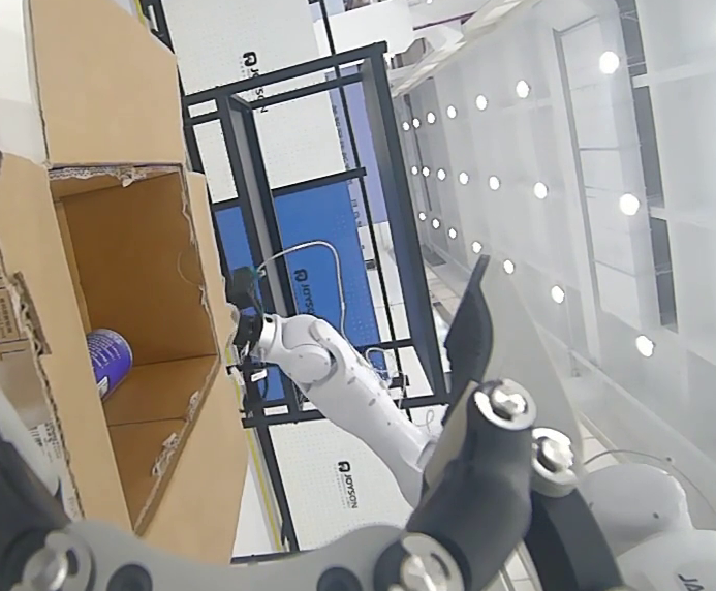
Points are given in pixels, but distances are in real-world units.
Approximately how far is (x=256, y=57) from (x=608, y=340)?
15.112ft

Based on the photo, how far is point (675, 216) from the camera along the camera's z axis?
4.840 metres

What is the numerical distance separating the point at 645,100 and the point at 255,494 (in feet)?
15.141

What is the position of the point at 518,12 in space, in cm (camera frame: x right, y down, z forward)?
(170.9, -298.3, 538.9)

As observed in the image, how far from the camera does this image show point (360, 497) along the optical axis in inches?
131.19

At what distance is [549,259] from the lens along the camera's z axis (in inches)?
241.97

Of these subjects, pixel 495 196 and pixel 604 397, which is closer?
pixel 604 397

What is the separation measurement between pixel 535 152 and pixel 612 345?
2.150 meters

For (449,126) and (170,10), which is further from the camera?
(449,126)

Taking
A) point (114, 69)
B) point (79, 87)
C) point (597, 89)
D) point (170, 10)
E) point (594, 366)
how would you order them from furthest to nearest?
point (594, 366), point (597, 89), point (170, 10), point (114, 69), point (79, 87)

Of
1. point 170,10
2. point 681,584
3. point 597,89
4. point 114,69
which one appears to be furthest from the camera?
point 597,89

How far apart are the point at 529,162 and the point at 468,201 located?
3.617ft

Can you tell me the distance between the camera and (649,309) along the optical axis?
5289 millimetres

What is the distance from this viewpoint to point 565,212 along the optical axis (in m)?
5.734

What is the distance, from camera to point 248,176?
111.1cm

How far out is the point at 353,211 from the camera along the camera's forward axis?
3257mm

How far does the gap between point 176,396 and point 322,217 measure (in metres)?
2.841

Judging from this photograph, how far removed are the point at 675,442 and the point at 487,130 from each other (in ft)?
12.281

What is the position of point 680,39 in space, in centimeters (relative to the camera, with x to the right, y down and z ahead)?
(260.6, -206.7, 433.2)

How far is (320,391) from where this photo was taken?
33.27 inches

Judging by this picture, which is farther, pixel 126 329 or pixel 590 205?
pixel 590 205

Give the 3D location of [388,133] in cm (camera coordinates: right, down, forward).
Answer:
(6.8, -34.1, 106.1)

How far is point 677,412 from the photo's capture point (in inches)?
208.43
